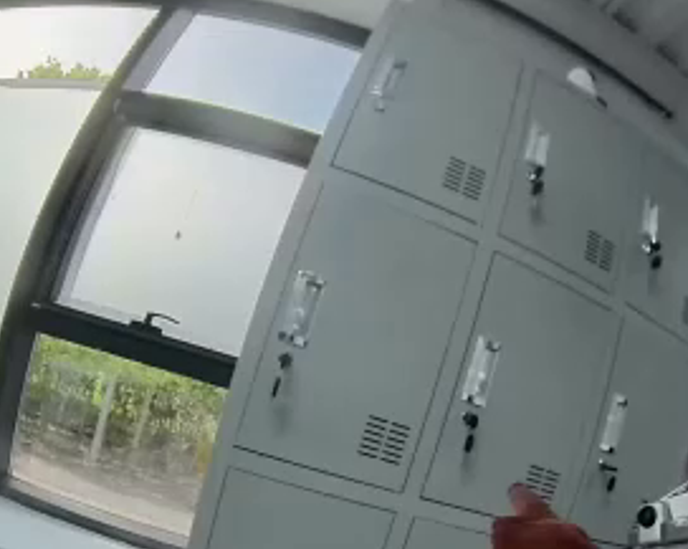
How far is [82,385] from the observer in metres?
1.16

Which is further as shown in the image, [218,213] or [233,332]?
[218,213]

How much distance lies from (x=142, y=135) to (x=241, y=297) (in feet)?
2.53

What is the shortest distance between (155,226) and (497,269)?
116.5cm

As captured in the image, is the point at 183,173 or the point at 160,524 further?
the point at 183,173

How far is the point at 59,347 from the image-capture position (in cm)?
119.5

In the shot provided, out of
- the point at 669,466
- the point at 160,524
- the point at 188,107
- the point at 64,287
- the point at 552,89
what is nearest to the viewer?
the point at 669,466

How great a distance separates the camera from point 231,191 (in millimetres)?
1395

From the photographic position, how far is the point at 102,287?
1.26 m

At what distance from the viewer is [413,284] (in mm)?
589

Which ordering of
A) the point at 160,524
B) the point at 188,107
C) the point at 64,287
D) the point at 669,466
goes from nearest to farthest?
the point at 669,466, the point at 160,524, the point at 64,287, the point at 188,107

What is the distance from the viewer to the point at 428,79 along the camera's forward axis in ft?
2.34

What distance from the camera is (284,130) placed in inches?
57.01

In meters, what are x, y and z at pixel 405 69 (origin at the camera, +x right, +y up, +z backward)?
(0.107, 0.379, -0.714)

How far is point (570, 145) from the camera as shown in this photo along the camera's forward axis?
0.72m

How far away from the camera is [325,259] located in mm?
583

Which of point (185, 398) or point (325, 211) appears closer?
point (325, 211)

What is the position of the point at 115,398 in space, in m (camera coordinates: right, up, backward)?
(-0.793, -0.373, -1.157)

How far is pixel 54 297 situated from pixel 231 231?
0.68 metres

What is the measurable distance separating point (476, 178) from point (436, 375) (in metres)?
0.35

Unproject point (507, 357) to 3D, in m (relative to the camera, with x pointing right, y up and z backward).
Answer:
(0.262, -0.122, -0.576)

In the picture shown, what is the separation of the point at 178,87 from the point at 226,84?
18.5cm

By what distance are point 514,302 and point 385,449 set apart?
1.052ft
